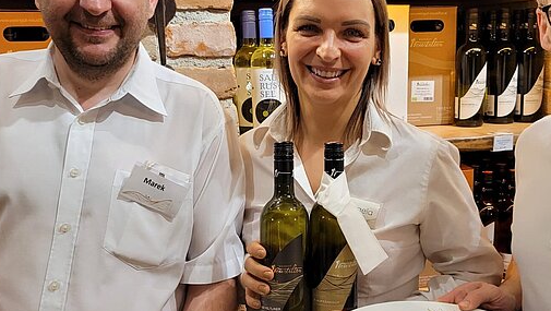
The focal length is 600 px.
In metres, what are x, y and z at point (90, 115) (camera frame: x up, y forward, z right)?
(0.09, 1.33, -0.40)

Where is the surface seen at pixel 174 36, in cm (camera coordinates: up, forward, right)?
(36, 184, -31)

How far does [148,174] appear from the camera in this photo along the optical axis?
4.31 feet

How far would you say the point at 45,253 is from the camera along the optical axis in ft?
4.24

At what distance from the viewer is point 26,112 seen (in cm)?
135

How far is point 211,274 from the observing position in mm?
1380

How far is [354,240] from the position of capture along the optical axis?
1160 millimetres

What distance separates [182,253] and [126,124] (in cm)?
31

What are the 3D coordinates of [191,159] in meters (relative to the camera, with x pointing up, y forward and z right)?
(-0.01, 1.36, -0.19)

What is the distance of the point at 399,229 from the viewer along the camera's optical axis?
135 centimetres

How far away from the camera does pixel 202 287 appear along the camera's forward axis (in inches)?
55.1

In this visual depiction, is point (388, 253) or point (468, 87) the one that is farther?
point (468, 87)

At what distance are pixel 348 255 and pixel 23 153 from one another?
0.72m

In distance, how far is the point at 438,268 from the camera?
1.42 meters

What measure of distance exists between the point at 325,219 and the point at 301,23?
443mm

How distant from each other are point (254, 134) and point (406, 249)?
470 millimetres

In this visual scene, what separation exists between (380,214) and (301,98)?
0.35m

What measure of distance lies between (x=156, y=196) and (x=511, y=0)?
1.71 metres

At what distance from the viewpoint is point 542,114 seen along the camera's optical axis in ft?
7.52

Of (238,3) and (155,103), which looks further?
(238,3)

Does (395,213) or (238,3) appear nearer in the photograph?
(395,213)
